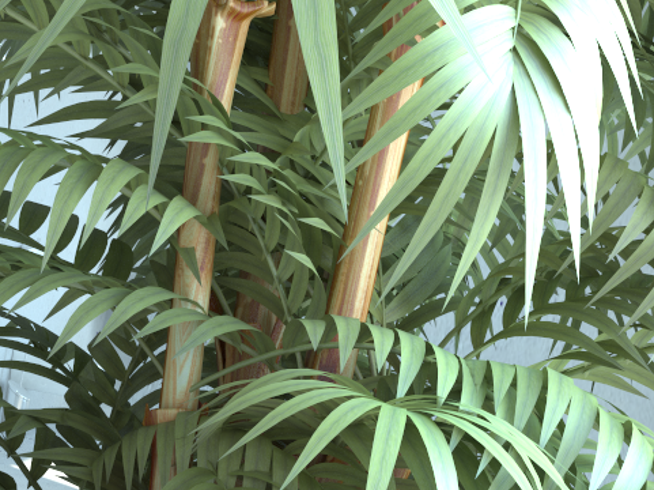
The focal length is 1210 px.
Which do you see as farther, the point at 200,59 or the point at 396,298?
the point at 396,298

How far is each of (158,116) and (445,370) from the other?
1.21 ft

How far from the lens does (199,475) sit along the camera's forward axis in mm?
635

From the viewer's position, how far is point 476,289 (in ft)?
2.47

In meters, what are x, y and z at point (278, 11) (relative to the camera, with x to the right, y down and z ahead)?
(-0.03, -0.15, 0.78)

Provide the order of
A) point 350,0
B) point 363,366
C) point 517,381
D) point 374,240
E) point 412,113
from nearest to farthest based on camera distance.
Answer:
point 412,113 < point 517,381 < point 374,240 < point 350,0 < point 363,366

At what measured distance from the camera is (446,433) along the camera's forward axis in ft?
2.09

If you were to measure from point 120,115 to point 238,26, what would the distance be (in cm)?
10

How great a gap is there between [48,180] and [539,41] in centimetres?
156

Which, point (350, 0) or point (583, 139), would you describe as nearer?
point (583, 139)

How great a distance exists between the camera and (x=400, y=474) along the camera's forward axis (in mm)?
751

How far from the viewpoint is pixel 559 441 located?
0.66m

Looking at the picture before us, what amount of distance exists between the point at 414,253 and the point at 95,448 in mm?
453

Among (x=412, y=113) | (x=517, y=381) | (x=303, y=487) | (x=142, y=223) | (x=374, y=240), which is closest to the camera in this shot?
(x=412, y=113)

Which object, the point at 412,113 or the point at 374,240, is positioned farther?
the point at 374,240

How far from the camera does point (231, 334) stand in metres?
0.72

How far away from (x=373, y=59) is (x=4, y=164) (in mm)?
261

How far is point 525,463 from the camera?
581 millimetres

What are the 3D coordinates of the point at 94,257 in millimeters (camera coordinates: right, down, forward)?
(-151, 8, 782)

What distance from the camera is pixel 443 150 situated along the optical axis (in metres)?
0.41

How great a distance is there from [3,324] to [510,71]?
1.59 meters

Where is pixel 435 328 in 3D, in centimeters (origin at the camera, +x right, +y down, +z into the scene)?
(16, 12, 180)

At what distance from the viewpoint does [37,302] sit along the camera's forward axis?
6.21ft
